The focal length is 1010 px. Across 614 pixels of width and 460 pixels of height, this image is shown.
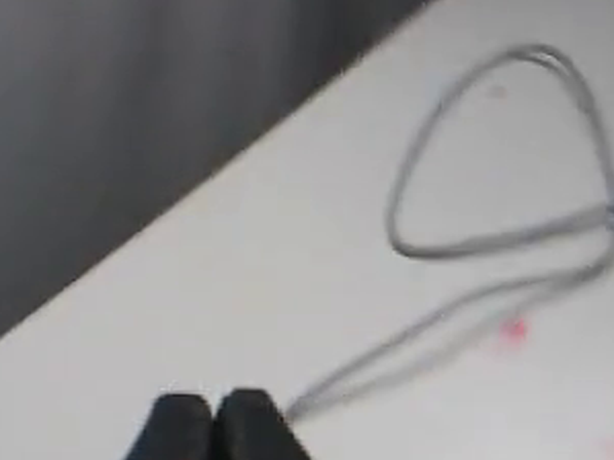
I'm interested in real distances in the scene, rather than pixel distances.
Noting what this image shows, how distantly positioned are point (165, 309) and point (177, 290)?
0.063 feet

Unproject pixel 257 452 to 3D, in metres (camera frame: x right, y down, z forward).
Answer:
(-0.005, 0.022, 0.099)

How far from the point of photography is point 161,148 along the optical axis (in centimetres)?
116.3

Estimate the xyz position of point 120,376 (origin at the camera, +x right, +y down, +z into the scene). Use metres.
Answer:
(-0.131, 0.103, 0.701)

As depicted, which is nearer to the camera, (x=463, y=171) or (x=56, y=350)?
(x=56, y=350)

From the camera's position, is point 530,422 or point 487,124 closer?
point 530,422

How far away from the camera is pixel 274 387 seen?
67.1 cm

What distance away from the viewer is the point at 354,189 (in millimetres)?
801

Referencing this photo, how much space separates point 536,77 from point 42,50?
0.48 metres

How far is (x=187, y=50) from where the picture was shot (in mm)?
1143

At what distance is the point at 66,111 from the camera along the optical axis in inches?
41.22

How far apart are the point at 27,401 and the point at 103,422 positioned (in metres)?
0.07

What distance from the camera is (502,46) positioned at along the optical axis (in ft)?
2.98

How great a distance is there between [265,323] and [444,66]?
0.32 meters

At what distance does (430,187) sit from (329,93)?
0.527 ft

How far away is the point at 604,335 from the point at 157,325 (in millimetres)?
303

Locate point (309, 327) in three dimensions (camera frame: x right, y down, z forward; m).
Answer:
(0.001, 0.068, 0.704)

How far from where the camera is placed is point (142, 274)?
0.77m

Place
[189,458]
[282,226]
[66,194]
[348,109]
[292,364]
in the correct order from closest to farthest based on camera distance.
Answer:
1. [189,458]
2. [292,364]
3. [282,226]
4. [348,109]
5. [66,194]

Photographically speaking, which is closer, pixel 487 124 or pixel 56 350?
pixel 56 350

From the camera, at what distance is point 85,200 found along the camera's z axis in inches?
43.50

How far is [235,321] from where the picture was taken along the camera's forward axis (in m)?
0.72

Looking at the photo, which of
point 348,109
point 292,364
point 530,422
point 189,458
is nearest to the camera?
point 189,458
